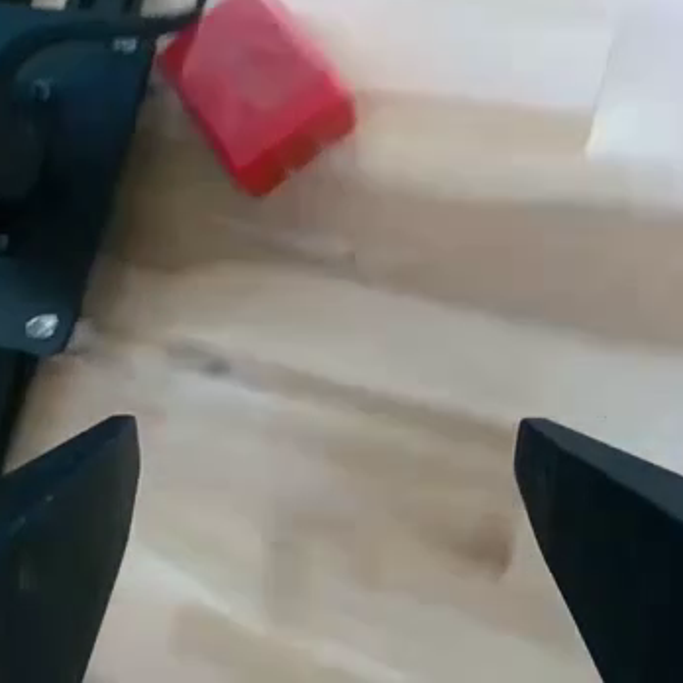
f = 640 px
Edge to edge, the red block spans 1.8 inches.
